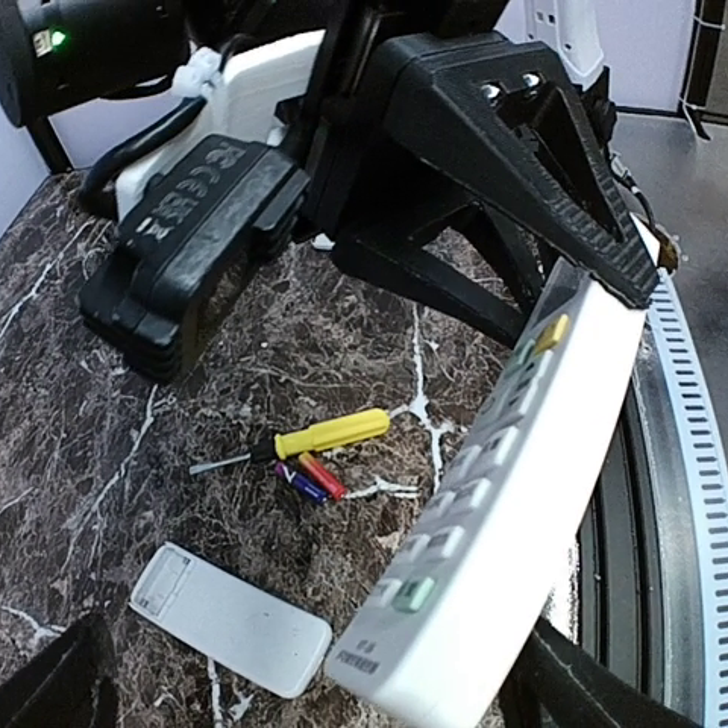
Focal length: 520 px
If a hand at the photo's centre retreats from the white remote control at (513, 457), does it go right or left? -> left
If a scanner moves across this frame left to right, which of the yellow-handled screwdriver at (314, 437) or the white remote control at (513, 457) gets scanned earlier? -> the yellow-handled screwdriver
